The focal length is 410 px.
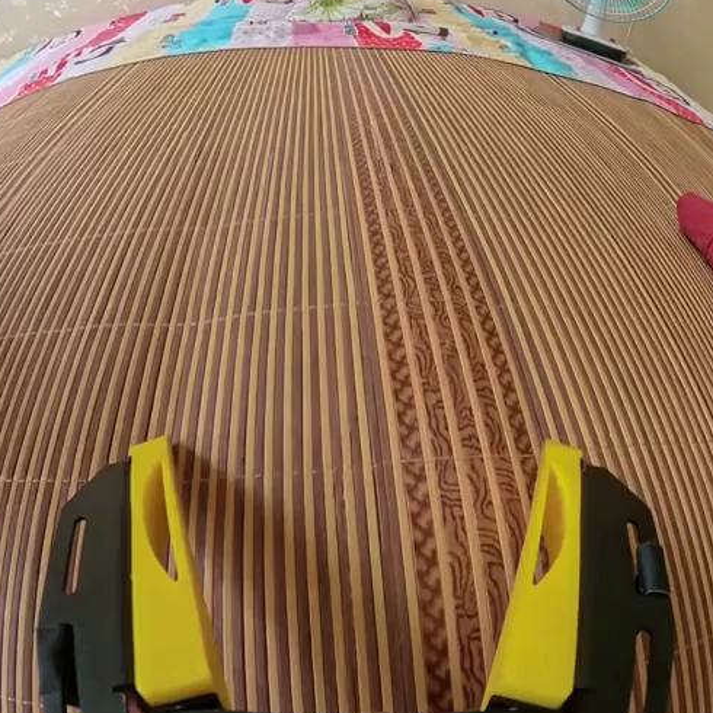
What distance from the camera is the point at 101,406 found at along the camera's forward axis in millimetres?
163

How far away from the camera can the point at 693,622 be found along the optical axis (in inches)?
4.48

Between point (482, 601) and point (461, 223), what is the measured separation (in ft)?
0.725

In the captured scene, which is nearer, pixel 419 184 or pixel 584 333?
pixel 584 333

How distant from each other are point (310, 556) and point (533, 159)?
0.371 meters

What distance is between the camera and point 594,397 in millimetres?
180

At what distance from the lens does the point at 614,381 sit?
0.613 feet

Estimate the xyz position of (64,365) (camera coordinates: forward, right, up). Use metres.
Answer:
(0.177, -0.148, 0.002)

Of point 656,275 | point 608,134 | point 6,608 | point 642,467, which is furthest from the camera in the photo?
point 608,134

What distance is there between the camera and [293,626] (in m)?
0.112

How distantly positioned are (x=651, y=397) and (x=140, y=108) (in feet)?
1.790

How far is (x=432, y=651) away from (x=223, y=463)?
10.3cm

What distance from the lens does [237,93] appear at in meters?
0.400

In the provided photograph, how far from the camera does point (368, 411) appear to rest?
166 mm

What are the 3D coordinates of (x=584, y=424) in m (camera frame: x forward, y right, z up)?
(0.170, 0.106, -0.027)

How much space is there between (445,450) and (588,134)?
1.510 feet

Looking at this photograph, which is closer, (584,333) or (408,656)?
(408,656)

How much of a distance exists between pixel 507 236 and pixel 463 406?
0.457 feet

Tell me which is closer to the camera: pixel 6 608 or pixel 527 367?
pixel 6 608

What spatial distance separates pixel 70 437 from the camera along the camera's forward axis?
0.152 meters

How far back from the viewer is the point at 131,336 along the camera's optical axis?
0.616 feet

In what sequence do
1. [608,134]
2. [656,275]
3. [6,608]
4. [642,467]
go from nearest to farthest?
[6,608]
[642,467]
[656,275]
[608,134]

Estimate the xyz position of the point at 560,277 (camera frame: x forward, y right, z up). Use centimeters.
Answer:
(23.2, 12.4, 5.2)
